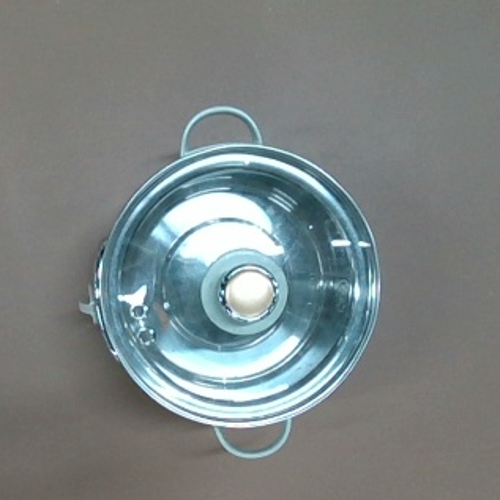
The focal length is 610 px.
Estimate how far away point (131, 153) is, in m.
0.631
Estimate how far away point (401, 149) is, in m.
0.641
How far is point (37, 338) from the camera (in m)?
0.651
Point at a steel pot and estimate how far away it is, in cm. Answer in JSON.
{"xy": [232, 303], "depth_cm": 47.5}
